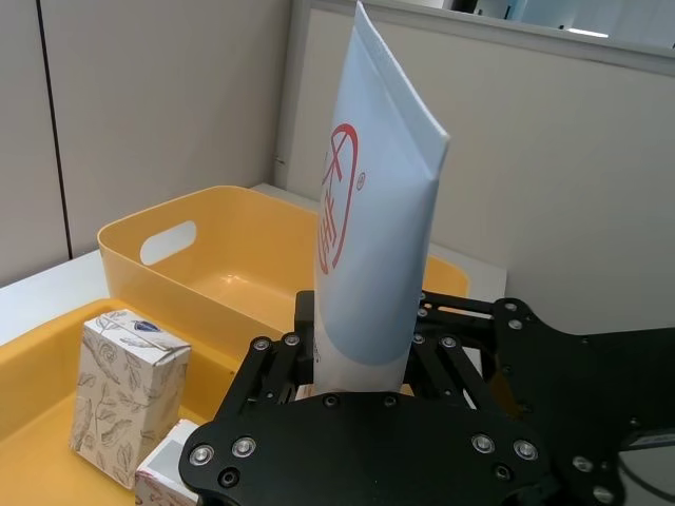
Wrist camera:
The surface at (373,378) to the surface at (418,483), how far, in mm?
I'd say 33 mm.
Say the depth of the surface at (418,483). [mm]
Around 98 mm.
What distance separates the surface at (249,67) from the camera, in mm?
I'd say 627 mm.
